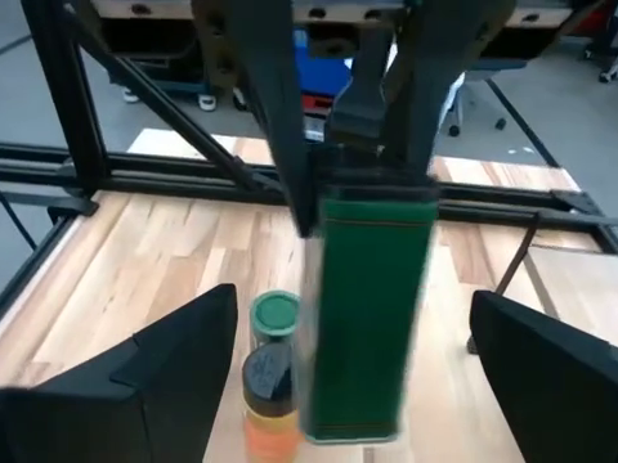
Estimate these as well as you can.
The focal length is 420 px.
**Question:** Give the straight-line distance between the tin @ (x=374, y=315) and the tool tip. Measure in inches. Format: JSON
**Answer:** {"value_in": 0.2}

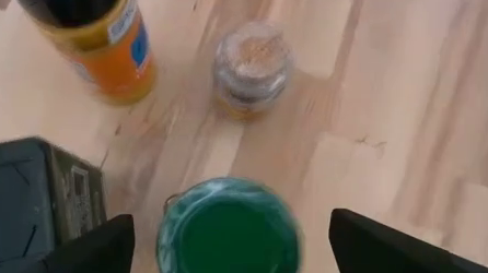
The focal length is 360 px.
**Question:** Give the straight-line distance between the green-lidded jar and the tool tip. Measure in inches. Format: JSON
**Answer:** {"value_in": 0.3}

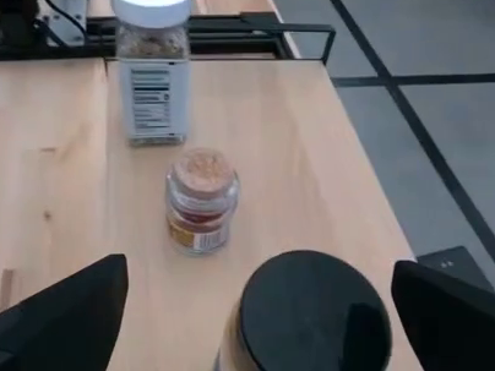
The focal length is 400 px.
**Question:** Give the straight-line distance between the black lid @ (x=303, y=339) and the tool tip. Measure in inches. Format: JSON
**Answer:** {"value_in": 0.8}

